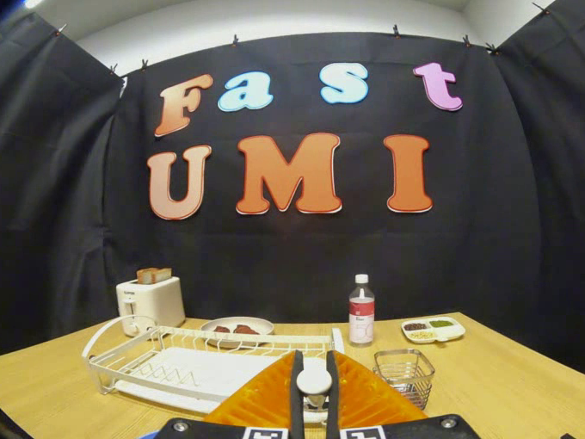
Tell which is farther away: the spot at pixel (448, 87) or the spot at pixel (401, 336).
The spot at pixel (448, 87).

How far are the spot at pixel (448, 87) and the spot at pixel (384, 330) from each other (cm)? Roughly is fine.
103 centimeters.

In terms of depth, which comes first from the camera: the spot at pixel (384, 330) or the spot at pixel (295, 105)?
The spot at pixel (384, 330).

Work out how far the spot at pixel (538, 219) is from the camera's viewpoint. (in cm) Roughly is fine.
71 centimeters.

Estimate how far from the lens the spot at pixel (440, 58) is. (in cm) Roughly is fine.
88 centimeters.

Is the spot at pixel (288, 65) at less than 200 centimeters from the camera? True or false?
True.

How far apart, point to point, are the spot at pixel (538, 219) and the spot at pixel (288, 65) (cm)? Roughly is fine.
114 centimeters.

